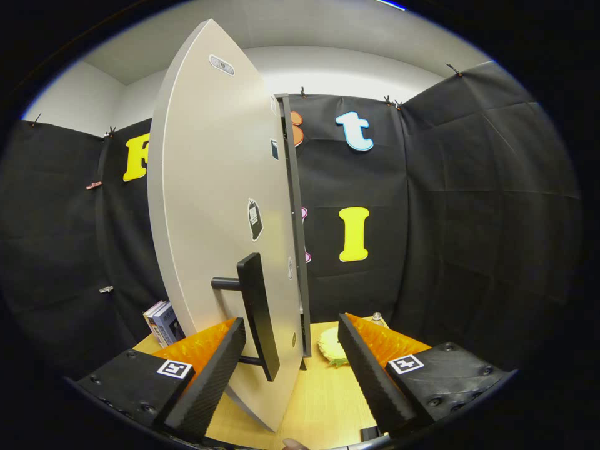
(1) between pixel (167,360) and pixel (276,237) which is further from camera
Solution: Pixel (276,237)
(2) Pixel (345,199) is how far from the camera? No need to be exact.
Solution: Approx. 101 centimeters
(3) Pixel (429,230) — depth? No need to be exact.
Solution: Approx. 91 centimeters
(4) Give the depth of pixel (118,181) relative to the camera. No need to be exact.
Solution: Approx. 81 centimeters
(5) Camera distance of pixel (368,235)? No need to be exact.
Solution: Approx. 105 centimeters
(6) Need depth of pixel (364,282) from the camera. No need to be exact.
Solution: Approx. 109 centimeters
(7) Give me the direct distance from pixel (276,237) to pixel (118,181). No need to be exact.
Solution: Approx. 116 centimeters
